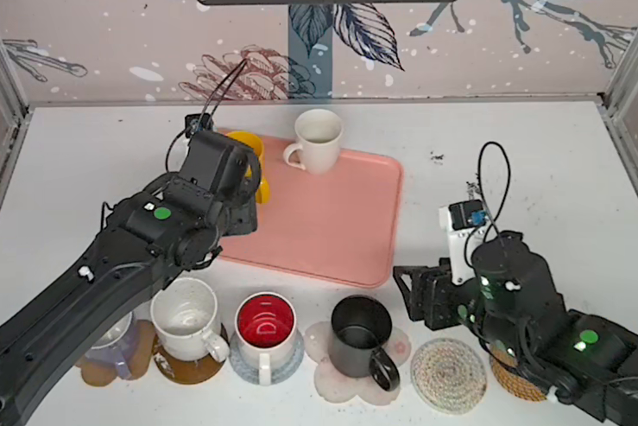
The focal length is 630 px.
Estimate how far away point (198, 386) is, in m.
0.884
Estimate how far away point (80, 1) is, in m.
1.098
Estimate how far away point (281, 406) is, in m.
0.866
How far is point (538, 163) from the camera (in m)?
1.152
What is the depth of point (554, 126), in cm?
119.5
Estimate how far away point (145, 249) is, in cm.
54.6
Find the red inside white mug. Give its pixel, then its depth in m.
(266, 325), 0.911 m
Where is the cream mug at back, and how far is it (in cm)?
(317, 149), 106.3 cm
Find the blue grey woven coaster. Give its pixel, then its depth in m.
(247, 373), 0.885 m
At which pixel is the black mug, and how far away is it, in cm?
(360, 327), 91.4 cm
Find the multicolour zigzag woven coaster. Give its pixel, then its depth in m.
(447, 375), 0.882 m
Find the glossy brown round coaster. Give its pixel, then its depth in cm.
(179, 371), 88.5 cm
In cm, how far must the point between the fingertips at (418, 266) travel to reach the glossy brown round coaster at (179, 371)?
36.6
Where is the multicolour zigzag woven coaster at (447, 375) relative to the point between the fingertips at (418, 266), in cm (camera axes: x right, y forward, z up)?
5.6, 6.8, -16.5
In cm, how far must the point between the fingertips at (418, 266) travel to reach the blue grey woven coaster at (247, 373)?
28.7
